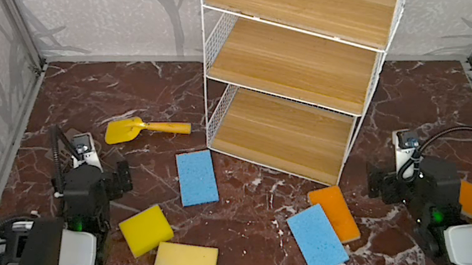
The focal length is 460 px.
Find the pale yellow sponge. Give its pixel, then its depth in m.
(178, 263), 0.876 m
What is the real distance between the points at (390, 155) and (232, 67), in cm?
43.9
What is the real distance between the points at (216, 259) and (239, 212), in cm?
11.1
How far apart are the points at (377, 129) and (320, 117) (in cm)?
13.9
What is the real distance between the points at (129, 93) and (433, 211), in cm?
75.2
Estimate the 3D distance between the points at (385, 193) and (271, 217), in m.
0.232
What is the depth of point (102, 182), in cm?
75.5
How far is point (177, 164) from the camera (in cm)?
101.6
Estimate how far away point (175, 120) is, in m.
1.117
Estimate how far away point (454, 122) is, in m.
1.111
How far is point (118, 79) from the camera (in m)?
1.204
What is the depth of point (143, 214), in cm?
93.0
